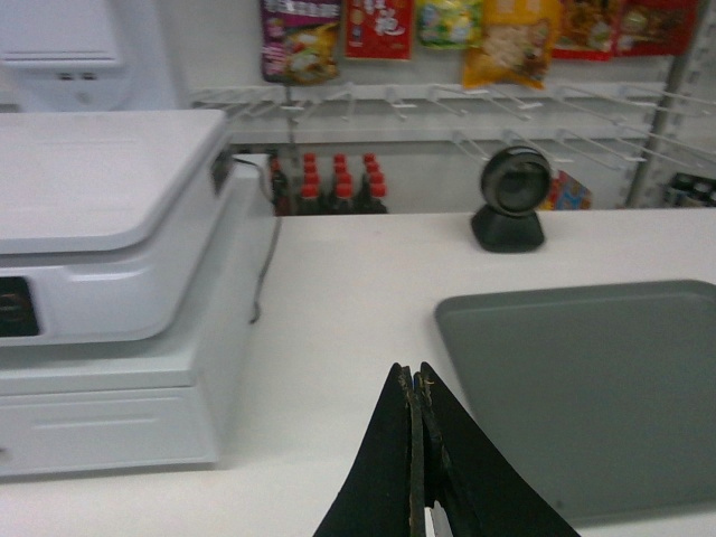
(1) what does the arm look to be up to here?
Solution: It seems to be working at a store checkout counter, with nothing clearly in its gripper yet.
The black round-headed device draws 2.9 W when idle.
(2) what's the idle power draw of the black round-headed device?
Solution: It draws 2.9 W when idle.
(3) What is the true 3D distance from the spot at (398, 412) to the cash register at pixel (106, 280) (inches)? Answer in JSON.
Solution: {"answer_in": 9.2}
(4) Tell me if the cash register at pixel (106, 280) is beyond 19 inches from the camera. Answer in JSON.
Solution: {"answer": false}
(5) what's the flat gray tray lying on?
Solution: the white counter
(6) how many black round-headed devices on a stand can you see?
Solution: There is one.
